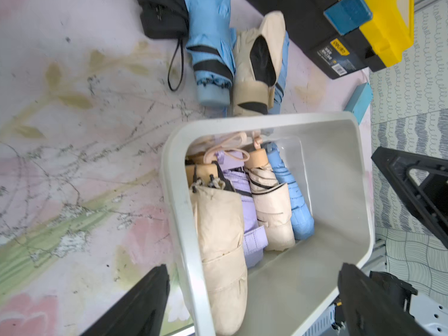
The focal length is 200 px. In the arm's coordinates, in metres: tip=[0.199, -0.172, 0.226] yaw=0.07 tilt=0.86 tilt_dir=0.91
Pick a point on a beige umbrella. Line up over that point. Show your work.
Beige umbrella: at (220, 238)
Where the gripper would land: (198, 248)
Error right in the picture ≈ 0.031 m
Error up in the picture ≈ -0.001 m
Picture right, in the arm's axes = (cos(yaw), sin(yaw)) = (cos(0.07), sin(0.07)) = (0.998, 0.070)
Picture up, in the arm's axes = (-sin(yaw), cos(yaw)) = (-0.070, 0.998)
Move = error right × picture right + error up × picture up = 0.031 × (0.998, 0.070) + (-0.001) × (-0.070, 0.998) = (0.031, 0.001) m
Target = tip + move = (0.199, -0.172) + (0.031, 0.001) = (0.230, -0.171) m
Distance to move = √(0.031² + 0.001²) = 0.031 m
Lined up already (within 0.02 m)? 0.031 ≥ 0.02, so no
